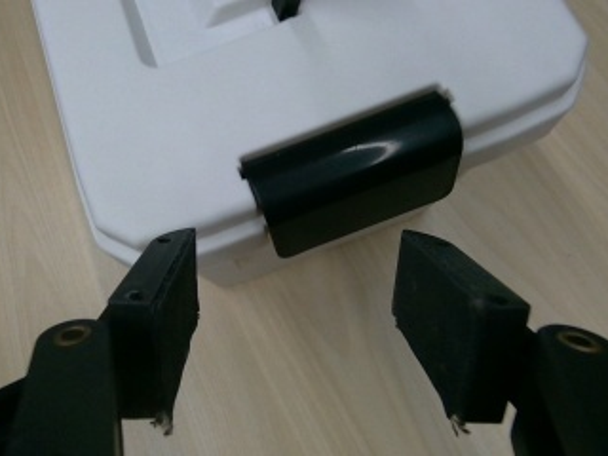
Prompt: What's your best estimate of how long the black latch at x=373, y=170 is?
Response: 2.6 inches.

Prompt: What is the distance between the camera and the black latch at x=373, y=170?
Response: 5.1 inches.

